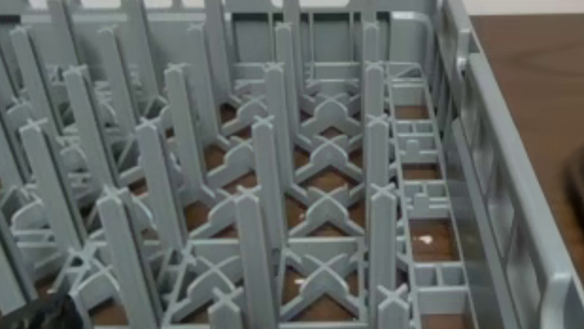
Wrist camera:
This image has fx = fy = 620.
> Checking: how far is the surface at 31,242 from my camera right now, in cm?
35.0 cm.
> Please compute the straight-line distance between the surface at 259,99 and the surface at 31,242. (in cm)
16.9 cm.
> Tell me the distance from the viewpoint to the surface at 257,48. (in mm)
485 mm.
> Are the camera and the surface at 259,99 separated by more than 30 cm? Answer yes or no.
Yes.
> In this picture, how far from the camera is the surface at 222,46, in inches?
18.6 in.
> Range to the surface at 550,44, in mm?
532 mm.
